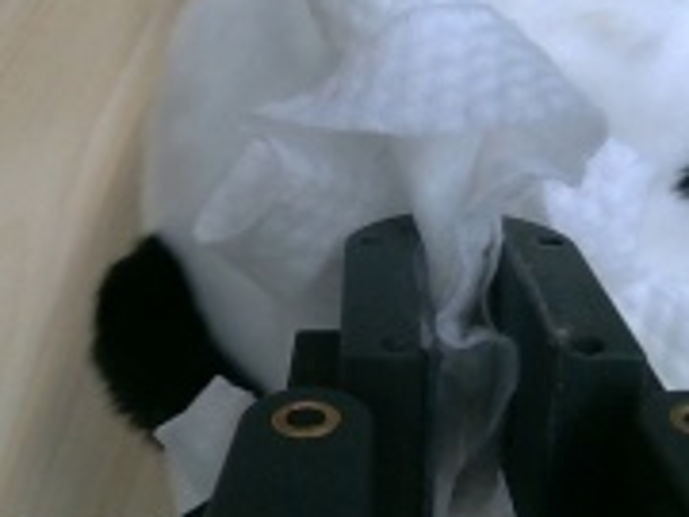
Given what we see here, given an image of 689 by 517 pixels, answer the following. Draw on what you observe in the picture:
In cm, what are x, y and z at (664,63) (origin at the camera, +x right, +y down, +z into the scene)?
(4.9, -3.0, 12.5)

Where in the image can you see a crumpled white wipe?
[430,59]

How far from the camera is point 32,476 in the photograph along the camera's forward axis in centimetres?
18.6

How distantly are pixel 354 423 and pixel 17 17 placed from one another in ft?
0.646

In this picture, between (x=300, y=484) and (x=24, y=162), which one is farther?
(x=24, y=162)

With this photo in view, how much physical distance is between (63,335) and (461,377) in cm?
13.4

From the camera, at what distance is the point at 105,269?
8.04 inches

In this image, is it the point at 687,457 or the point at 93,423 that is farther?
the point at 93,423

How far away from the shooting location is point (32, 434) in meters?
0.189

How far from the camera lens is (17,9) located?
0.746 feet

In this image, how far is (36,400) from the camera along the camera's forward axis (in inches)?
7.55

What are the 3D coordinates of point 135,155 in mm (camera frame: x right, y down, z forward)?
(-53, -27, 216)

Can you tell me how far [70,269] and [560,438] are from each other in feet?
0.508

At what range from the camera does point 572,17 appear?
0.417ft

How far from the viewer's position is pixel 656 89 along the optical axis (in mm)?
122

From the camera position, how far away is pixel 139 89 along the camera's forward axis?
0.732 ft

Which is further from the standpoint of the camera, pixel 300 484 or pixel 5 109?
pixel 5 109

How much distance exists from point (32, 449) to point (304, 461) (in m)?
0.141
